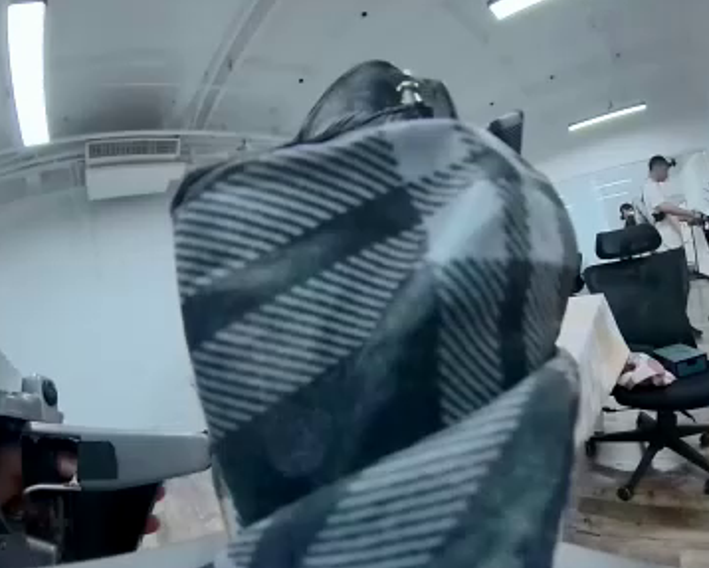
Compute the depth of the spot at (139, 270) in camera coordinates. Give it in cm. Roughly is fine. 272
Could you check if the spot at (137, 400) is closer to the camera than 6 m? yes
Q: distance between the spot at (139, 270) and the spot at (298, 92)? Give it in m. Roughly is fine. 2.51
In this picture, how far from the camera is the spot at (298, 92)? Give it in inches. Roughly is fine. 126
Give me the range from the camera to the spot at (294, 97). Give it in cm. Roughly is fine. 329
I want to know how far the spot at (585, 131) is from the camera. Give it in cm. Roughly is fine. 403
